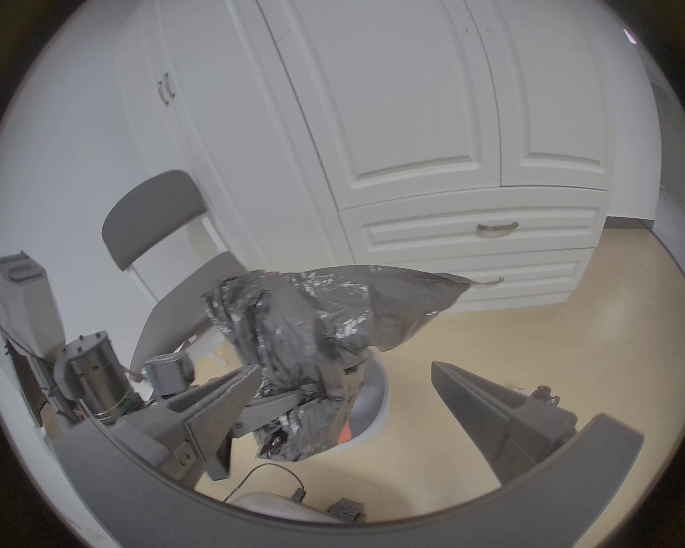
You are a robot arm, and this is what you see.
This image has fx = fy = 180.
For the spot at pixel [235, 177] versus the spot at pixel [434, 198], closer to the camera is the spot at pixel [434, 198].
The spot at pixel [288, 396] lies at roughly 13.7 cm from the camera.
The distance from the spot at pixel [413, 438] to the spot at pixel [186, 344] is 58.4 cm.
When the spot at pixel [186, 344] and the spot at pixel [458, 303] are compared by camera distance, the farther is the spot at pixel [458, 303].
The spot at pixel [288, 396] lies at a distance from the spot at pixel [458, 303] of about 63.1 cm.
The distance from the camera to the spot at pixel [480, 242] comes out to 40.8 cm.
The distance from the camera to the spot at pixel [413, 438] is 36.3 cm.
